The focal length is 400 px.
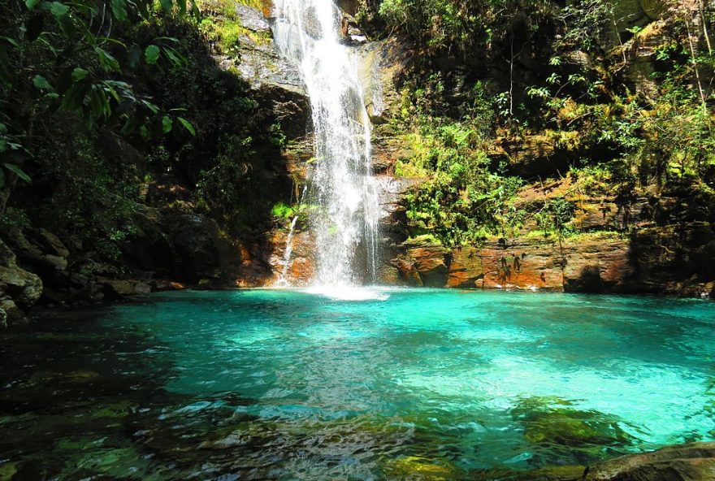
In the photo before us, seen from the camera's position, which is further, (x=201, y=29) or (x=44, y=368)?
(x=201, y=29)

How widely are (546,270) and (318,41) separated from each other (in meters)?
14.9

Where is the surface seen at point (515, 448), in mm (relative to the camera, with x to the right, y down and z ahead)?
(975, 1285, 2441)

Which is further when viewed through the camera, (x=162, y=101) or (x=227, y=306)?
(x=162, y=101)

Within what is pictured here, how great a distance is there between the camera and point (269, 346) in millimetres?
4941

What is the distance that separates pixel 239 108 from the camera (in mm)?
15078

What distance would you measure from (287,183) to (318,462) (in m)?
13.3

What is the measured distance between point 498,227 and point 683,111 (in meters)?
6.19

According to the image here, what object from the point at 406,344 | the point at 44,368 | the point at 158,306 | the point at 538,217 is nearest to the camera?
the point at 44,368

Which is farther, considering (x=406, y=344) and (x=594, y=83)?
(x=594, y=83)

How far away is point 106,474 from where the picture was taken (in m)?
2.05

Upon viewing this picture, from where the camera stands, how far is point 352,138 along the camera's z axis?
51.2 feet

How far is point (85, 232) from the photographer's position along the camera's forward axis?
327 inches

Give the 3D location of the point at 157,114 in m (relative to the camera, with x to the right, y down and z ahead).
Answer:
(-0.81, -0.51, 1.60)

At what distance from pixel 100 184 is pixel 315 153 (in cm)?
848

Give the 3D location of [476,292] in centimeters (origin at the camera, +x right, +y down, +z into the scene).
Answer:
(323, 140, 1074)

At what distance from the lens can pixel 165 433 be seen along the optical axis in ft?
8.24

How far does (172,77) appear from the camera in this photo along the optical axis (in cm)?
1500

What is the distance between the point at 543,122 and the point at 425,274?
22.8 ft

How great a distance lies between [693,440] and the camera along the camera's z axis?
2.59m

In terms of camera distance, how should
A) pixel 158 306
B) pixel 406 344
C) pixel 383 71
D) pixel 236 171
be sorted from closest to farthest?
pixel 406 344 < pixel 158 306 < pixel 236 171 < pixel 383 71

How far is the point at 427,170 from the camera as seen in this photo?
46.5ft

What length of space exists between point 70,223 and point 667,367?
10284mm
